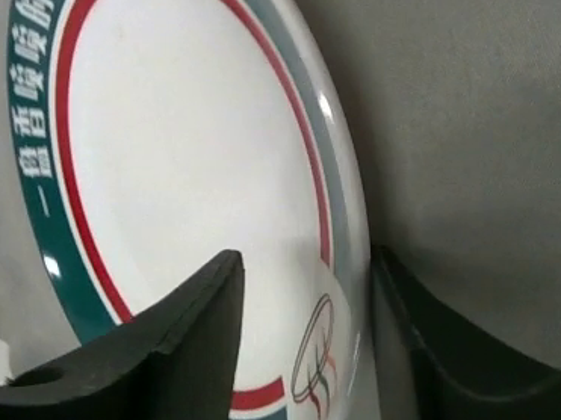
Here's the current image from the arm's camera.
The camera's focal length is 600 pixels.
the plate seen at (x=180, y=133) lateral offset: left: 4.3 centimetres
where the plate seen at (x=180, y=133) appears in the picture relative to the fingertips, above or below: above
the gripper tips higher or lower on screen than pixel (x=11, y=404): higher
